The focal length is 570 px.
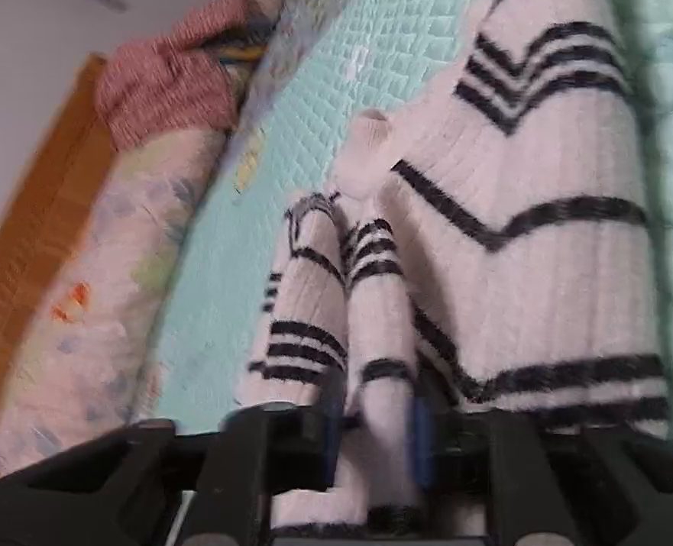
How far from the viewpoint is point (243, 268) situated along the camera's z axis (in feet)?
1.661

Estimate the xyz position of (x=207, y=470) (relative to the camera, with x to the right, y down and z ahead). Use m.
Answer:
(-0.019, 0.028, 0.076)

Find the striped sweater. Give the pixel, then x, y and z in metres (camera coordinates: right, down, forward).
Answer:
[540,238], at (0.040, -0.007, 0.108)

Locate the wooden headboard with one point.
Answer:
[21,276]

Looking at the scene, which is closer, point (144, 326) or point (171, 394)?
point (171, 394)

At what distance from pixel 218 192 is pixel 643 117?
0.863 metres

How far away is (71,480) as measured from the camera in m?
0.072

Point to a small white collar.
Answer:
(370, 130)

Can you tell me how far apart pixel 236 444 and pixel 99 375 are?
0.925 meters

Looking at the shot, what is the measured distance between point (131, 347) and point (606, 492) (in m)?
0.977

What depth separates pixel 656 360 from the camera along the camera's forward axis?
0.300 feet

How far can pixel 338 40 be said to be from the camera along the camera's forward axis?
1.710 feet

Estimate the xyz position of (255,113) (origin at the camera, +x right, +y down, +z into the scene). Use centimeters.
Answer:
(-13.4, -25.8, 89.8)

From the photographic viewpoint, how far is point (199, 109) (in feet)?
3.887

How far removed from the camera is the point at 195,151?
3.752ft

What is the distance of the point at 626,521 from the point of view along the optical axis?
6.1cm

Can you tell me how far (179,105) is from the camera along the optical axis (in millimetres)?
1189

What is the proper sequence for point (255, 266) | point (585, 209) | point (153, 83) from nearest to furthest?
point (585, 209) < point (255, 266) < point (153, 83)

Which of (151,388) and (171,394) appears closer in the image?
(171,394)

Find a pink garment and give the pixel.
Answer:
(172, 77)

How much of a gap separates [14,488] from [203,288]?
24.74 inches
